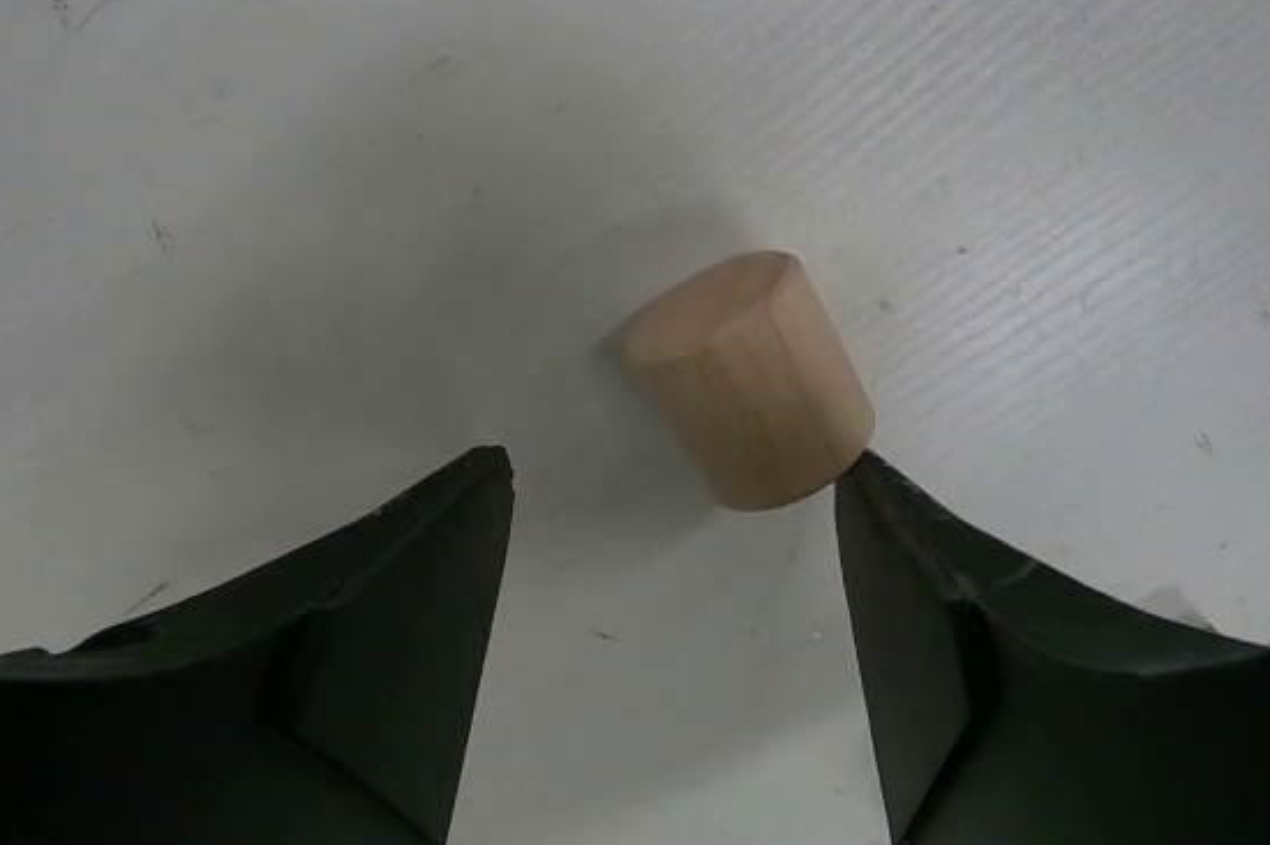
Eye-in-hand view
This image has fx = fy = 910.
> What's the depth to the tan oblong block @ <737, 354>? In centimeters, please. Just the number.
12.2
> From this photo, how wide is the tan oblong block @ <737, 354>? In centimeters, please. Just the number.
2.7
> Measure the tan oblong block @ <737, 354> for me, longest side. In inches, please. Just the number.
1.5
